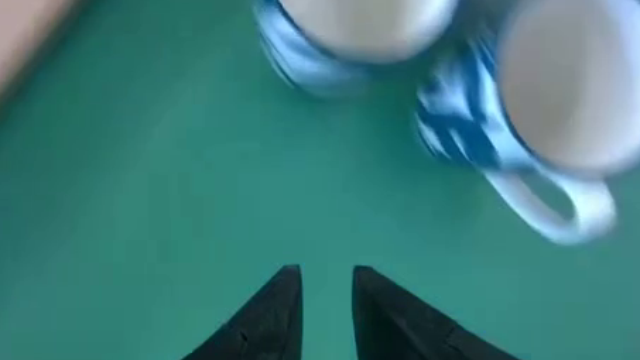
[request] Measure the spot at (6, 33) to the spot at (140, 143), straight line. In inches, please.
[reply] ~3.4 inches
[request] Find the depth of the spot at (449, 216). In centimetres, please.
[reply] ~30.7 centimetres
